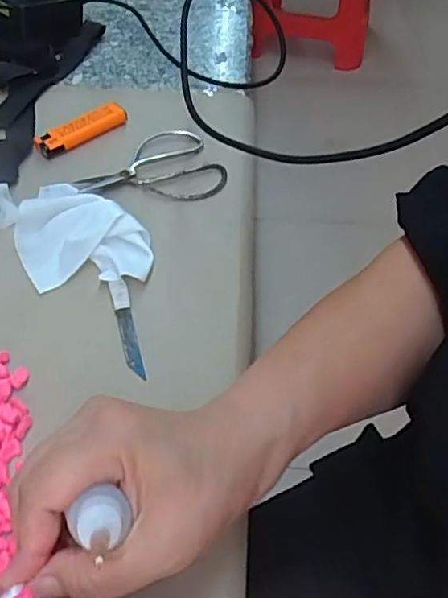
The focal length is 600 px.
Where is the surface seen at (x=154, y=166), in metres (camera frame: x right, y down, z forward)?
(-0.057, -0.107, 0.473)

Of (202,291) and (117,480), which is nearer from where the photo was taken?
(117,480)

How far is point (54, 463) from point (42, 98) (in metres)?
0.385

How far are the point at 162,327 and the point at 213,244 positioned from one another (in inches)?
3.22

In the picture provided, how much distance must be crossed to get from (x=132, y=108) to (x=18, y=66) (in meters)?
0.121

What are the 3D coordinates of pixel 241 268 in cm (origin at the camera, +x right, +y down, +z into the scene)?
(1.1, -2.2, 41.8)

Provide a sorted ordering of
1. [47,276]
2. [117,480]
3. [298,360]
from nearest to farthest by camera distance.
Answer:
[117,480] → [298,360] → [47,276]

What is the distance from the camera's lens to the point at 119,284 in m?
0.390

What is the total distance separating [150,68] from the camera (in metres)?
0.578

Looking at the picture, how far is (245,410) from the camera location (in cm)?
29.4

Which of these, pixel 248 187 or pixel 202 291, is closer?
pixel 202 291

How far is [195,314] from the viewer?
0.390m

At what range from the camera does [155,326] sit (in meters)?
0.382

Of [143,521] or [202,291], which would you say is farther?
[202,291]

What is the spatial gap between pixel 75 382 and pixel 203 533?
131 mm

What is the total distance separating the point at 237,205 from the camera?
0.452 m

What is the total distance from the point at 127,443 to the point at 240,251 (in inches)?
8.01

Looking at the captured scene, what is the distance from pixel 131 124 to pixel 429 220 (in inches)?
10.70

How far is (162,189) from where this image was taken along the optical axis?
45.7 centimetres

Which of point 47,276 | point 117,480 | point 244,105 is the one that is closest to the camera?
point 117,480

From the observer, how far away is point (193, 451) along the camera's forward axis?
0.862 ft

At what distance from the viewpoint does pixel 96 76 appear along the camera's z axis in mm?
564

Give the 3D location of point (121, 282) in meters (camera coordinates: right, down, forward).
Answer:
(-0.067, -0.011, 0.391)
